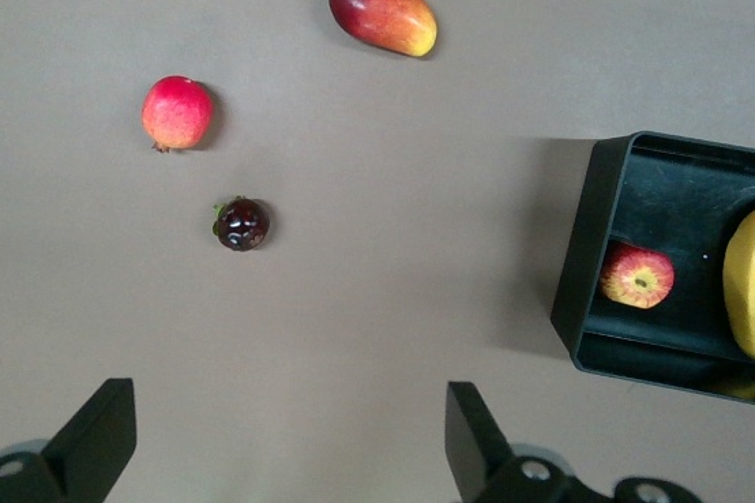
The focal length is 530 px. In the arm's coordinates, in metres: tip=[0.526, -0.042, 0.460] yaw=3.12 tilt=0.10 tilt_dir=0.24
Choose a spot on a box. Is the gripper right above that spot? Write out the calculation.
Box: pixel (592, 271)
Spot straight below the gripper: (353, 216)
Error right in the image: about 0.238 m
Error up in the image: about -0.044 m
Image right, in the arm's axes = (cos(yaw), sin(yaw)) = (cos(3.12), sin(3.12)) = (-1.000, 0.022)
Image up, in the arm's axes = (-sin(yaw), cos(yaw)) = (-0.022, -1.000)
Move = error right * image right + error up * image up = 0.238 * (-1.000, 0.022) + (-0.044) * (-0.022, -1.000) = (-0.237, 0.049) m
Goal = tip + move = (0.526, -0.042) + (-0.237, 0.049) = (0.289, 0.007) m
Length of the move = sqrt((-0.237)^2 + 0.049^2) = 0.242 m
Lined up (within 0.02 m)? 0.242 >= 0.02, so no
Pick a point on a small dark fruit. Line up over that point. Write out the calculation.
Small dark fruit: pixel (241, 224)
Spot straight below the gripper: (353, 216)
Error right in the image: about -0.122 m
Error up in the image: about -0.003 m
Image right, in the arm's axes = (cos(yaw), sin(yaw)) = (cos(3.12), sin(3.12)) = (-1.000, 0.022)
Image up, in the arm's axes = (-sin(yaw), cos(yaw)) = (-0.022, -1.000)
Move = error right * image right + error up * image up = -0.122 * (-1.000, 0.022) + (-0.003) * (-0.022, -1.000) = (0.122, 0.000) m
Goal = tip + move = (0.526, -0.042) + (0.122, 0.000) = (0.648, -0.042) m
Length of the move = sqrt(0.122^2 + 0.000^2) = 0.122 m
Lined up already (within 0.02 m)? 0.122 >= 0.02, so no
